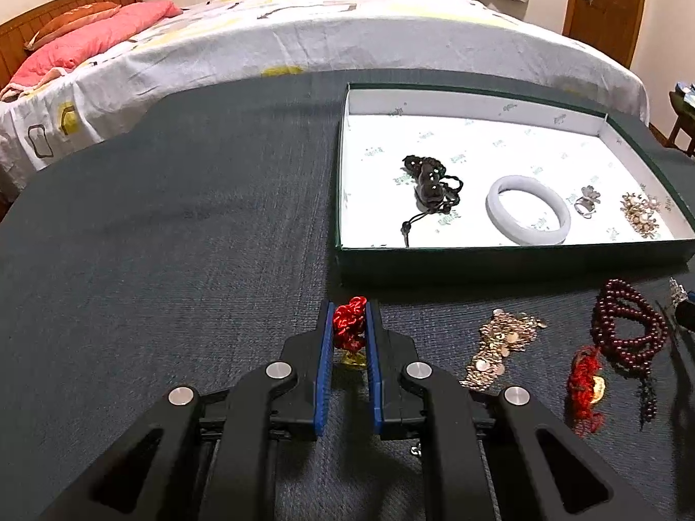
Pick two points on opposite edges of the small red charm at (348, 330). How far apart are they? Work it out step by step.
Real size ≈ 1.9 cm
Endpoints: (348, 351), (350, 300)
Size in the image = √((350 − 348)² + (351 − 300)²) = 51 px
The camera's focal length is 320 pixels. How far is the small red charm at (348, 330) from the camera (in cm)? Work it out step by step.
Distance = focal length × real size / size in the image = 320 × 1.9 / 51 = 11.9 cm
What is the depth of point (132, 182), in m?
0.247
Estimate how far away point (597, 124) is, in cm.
28.9
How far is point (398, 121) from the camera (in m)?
0.296
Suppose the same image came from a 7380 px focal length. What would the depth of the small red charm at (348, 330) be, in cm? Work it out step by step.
Distance = focal length × real size / size in the image = 7380 × 1.9 / 51 = 274.9 cm
